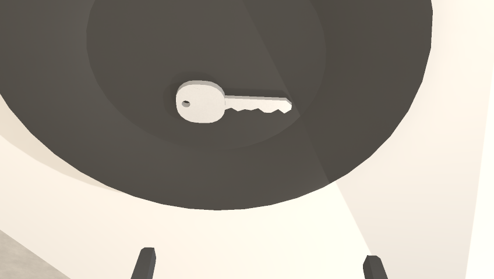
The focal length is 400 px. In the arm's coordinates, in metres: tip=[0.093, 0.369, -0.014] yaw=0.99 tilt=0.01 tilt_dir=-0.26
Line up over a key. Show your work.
Key: at (216, 102)
Where the gripper would land: (258, 105)
Offset right in the image ≈ -0.020 m
Offset up in the image ≈ 0.001 m
Image right, in the arm's axes = (cos(yaw), sin(yaw)) = (cos(0.99), sin(0.99)) = (0.549, 0.836)
Image up, in the arm's axes = (-sin(yaw), cos(yaw)) = (-0.836, 0.549)
Move = offset right · image right + offset up · image up = -0.020 · (0.549, 0.836) + 0.001 · (-0.836, 0.549) = (-0.012, -0.016) m
Target = tip + move = (0.093, 0.369) + (-0.012, -0.016) = (0.081, 0.353) m
Distance to move = √((-0.012)² + (-0.016)²) = 0.02000 m
Lined up before the move (within 0.02 m)? 0.02000 ≥ 0.02, so no
